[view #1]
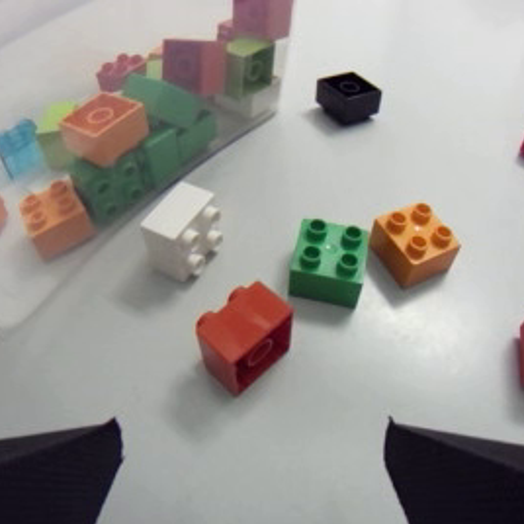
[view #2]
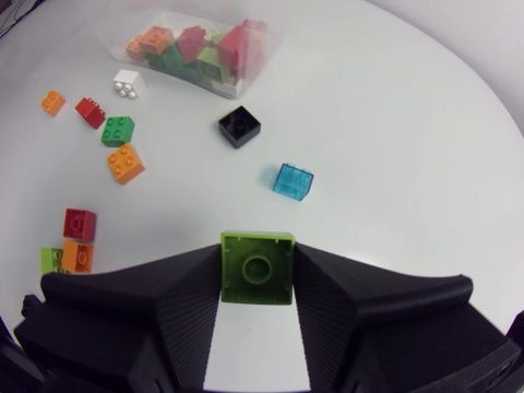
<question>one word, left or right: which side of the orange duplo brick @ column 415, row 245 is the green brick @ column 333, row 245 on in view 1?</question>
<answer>left</answer>
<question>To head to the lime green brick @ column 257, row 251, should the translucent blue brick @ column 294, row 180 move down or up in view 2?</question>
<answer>down</answer>
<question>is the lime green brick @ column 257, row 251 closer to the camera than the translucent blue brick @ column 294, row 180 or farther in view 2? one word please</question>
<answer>closer</answer>
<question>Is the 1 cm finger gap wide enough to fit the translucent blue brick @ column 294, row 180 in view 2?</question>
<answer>no</answer>
